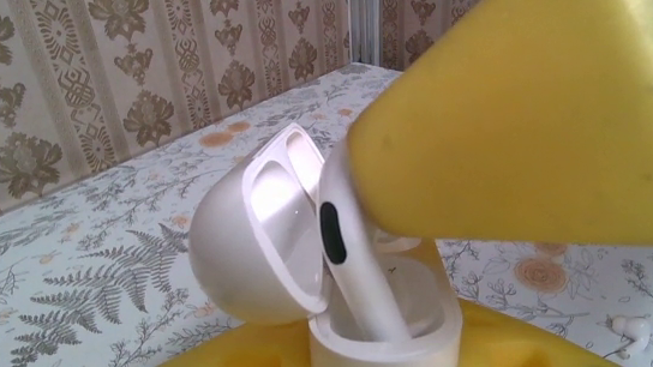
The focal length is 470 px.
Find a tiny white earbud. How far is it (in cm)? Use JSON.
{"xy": [634, 328], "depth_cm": 31.2}
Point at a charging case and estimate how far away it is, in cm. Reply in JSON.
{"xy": [257, 262], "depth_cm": 5.3}
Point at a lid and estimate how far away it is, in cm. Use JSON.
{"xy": [255, 234], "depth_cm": 5.2}
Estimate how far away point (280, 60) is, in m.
0.747
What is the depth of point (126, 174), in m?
0.510
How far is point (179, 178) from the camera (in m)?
0.503
